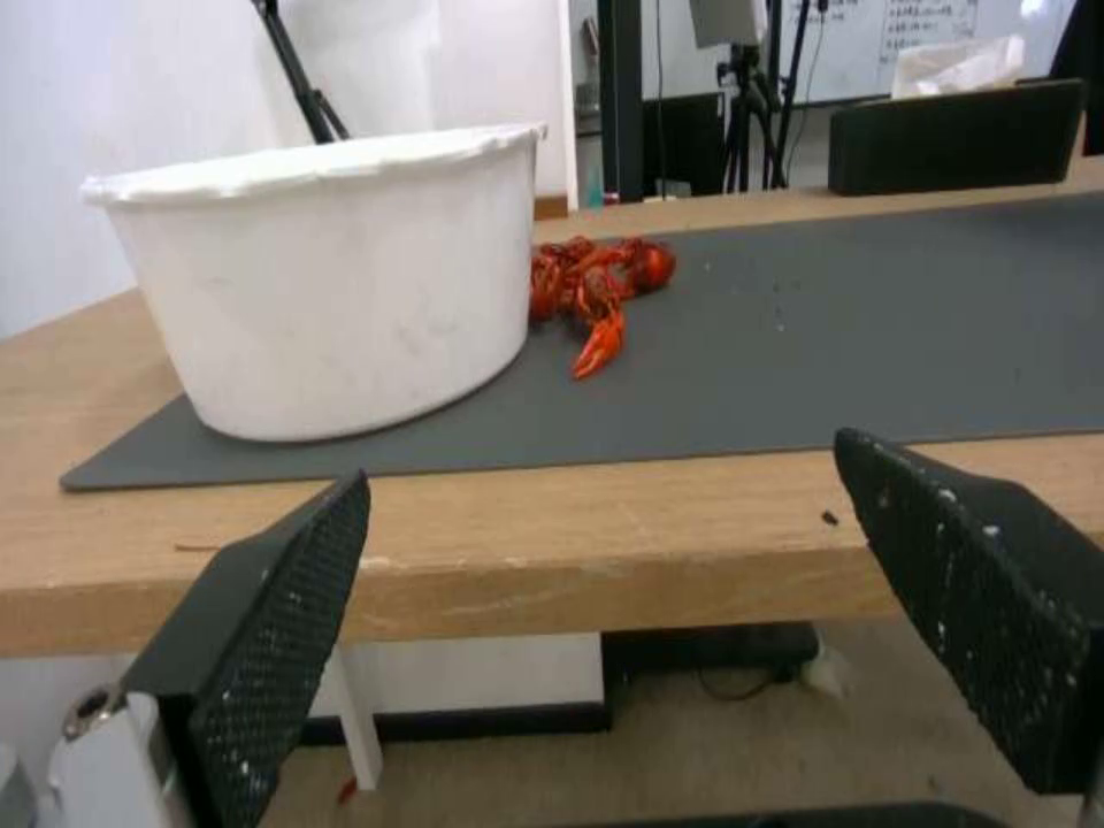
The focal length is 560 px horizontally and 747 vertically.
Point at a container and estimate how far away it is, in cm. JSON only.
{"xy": [335, 289], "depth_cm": 22.1}
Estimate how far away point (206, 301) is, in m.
0.222
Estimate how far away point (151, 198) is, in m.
0.202
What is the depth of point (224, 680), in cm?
6.9
